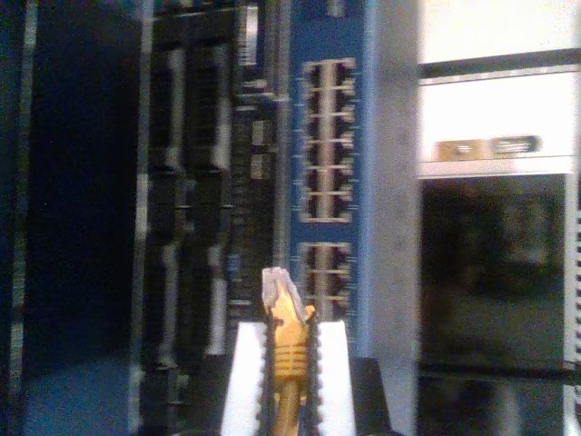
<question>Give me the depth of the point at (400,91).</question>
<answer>Around 38.6 cm</answer>
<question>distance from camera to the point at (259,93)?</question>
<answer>Around 30.2 cm</answer>
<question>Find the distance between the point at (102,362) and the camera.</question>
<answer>Around 43.4 cm</answer>
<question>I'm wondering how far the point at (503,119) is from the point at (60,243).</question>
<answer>Around 108.9 cm</answer>
